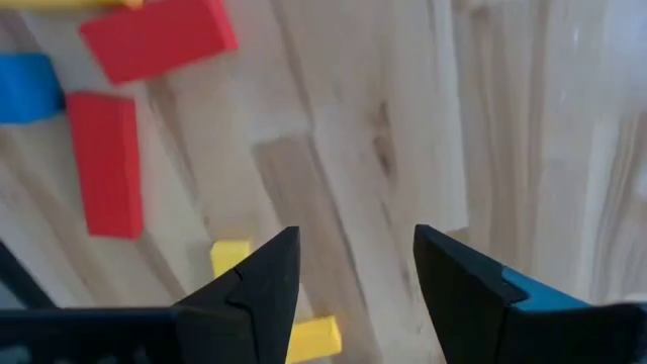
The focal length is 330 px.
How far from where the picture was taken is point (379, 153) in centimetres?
21.1

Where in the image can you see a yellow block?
[230,257]

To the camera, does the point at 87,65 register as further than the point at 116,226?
No

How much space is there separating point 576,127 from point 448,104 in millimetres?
92

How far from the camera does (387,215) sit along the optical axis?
231mm

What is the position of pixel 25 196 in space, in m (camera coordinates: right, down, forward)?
(-0.194, 0.008, 0.206)

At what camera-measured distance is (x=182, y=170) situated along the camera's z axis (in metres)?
0.206

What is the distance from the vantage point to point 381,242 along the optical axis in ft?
0.788

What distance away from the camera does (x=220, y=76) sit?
18.5 cm

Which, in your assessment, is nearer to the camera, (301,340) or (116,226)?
(116,226)

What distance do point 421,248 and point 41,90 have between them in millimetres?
203

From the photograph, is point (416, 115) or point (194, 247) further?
point (194, 247)

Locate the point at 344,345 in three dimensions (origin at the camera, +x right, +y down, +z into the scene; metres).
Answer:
(0.013, 0.140, 0.282)

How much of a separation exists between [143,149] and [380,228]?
164 mm

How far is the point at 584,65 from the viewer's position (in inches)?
7.76

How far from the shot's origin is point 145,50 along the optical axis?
0.493 feet

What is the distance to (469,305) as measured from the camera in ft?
0.235

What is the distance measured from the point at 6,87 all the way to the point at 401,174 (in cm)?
21.4
